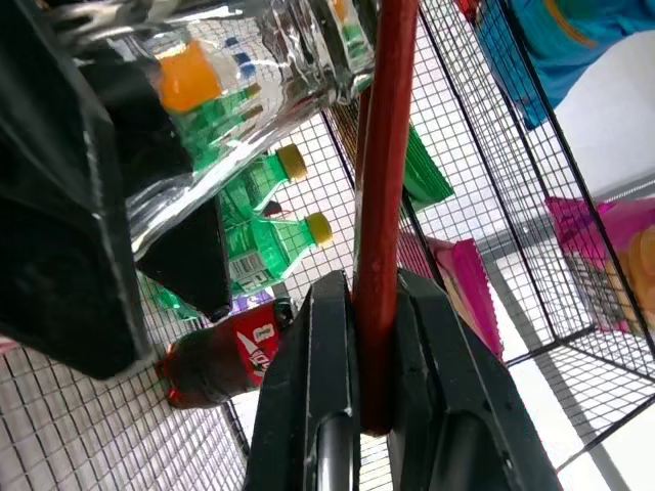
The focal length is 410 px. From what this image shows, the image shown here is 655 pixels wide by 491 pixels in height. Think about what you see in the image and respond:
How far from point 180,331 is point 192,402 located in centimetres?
7.7

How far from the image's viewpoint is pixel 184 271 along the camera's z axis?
0.401 ft

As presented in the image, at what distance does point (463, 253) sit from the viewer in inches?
8.44

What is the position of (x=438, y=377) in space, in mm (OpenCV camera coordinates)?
(18, 21, 62)

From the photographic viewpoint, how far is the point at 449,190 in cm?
22.4

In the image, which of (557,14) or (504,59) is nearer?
(557,14)

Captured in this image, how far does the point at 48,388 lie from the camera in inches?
7.67

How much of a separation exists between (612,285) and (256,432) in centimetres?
34.1

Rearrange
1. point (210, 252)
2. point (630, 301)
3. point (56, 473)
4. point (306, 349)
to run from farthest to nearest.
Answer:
point (630, 301) → point (56, 473) → point (210, 252) → point (306, 349)

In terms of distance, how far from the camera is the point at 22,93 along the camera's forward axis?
0.05 metres

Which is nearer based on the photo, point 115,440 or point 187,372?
point 115,440

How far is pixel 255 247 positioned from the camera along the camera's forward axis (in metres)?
0.33

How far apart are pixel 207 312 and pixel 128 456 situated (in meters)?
0.16

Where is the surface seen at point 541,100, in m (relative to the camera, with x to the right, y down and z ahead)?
(0.164, -0.107, 0.299)

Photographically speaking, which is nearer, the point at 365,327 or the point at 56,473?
the point at 365,327

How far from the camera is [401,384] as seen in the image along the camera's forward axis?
6.5 centimetres

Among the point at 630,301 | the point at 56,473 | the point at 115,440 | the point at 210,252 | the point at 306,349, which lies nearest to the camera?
the point at 306,349

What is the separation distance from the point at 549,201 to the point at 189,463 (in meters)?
0.39

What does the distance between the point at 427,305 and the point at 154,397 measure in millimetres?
265

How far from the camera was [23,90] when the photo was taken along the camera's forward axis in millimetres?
48

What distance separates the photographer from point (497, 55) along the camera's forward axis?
0.33m

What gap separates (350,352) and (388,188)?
2.9 centimetres

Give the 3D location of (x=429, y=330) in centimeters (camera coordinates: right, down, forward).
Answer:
(1.8, 1.5, 6.9)
